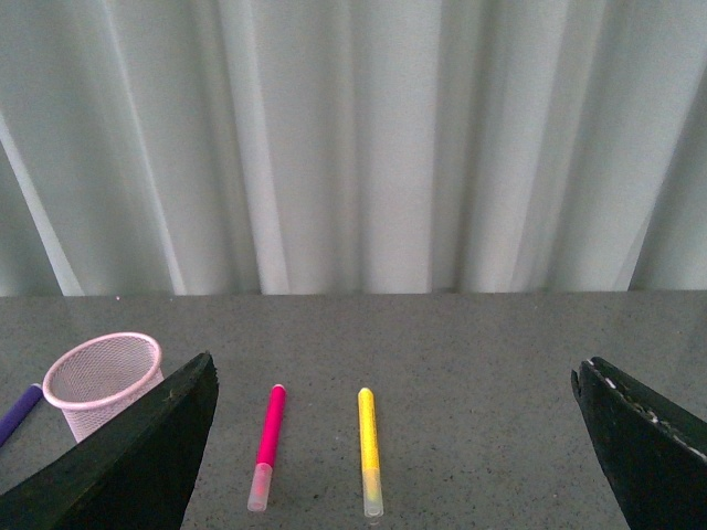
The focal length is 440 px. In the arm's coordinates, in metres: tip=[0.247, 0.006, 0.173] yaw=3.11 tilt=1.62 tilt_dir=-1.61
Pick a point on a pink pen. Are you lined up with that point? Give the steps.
Pink pen: pixel (266, 441)
Going straight down, the gripper lands: below the picture
Error right in the picture ~ -0.096 m
Error up in the picture ~ 0.208 m
Picture right, in the arm's axes = (cos(yaw), sin(yaw)) = (cos(3.11), sin(3.11)) = (-1.000, 0.032)
Picture up, in the arm's axes = (-sin(yaw), cos(yaw)) = (-0.032, -1.000)
Move = error right * picture right + error up * picture up = -0.096 * (-1.000, 0.032) + 0.208 * (-0.032, -1.000) = (0.089, -0.211) m
Goal = tip + move = (0.247, 0.006) + (0.089, -0.211) = (0.336, -0.205) m
Distance to move = sqrt(0.089**2 + (-0.211)**2) = 0.229 m
Lined up (within 0.02 m)? 0.229 >= 0.02, so no
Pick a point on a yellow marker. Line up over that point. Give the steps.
Yellow marker: pixel (369, 447)
Going straight down, the gripper lands: below the picture
Error right in the picture ~ -0.001 m
Error up in the picture ~ 0.201 m
Picture right, in the arm's axes = (cos(yaw), sin(yaw)) = (cos(3.11), sin(3.11)) = (-1.000, 0.032)
Picture up, in the arm's axes = (-sin(yaw), cos(yaw)) = (-0.032, -1.000)
Move = error right * picture right + error up * picture up = -0.001 * (-1.000, 0.032) + 0.201 * (-0.032, -1.000) = (-0.005, -0.201) m
Goal = tip + move = (0.247, 0.006) + (-0.005, -0.201) = (0.242, -0.195) m
Distance to move = sqrt((-0.005)**2 + (-0.201)**2) = 0.201 m
Lined up to begin with (within 0.02 m)? 0.201 >= 0.02, so no
